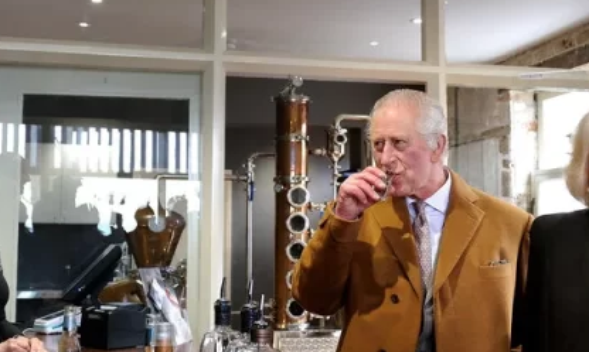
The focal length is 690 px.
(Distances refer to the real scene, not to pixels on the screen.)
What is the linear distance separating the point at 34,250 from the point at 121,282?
3.30ft

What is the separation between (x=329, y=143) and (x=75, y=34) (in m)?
1.52

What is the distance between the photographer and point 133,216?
12.1ft

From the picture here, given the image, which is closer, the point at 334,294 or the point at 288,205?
the point at 334,294

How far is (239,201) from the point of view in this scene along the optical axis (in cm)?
703

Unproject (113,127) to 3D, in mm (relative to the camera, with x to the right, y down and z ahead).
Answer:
(-1011, -268, 3786)

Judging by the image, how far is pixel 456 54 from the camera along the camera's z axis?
454 cm

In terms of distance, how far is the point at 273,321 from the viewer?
341cm

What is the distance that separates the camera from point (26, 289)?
361 cm

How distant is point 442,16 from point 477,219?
8.39ft

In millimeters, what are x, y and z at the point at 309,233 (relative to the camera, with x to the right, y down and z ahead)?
(71, 290, 3407)

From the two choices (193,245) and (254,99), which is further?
(254,99)

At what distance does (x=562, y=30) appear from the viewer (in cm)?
477

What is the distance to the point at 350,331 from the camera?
1.80m

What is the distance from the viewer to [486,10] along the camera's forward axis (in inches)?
176

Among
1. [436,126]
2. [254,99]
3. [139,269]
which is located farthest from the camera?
[254,99]

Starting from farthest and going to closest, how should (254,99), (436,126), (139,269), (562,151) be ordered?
1. (254,99)
2. (562,151)
3. (139,269)
4. (436,126)

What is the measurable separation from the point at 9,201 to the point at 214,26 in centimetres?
147

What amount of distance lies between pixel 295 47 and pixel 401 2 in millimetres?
729

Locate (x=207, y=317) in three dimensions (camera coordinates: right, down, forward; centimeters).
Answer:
(-47, 77, 366)

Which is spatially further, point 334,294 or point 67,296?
point 67,296

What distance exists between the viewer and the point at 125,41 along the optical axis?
3.75 m

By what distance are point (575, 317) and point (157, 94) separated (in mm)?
2757
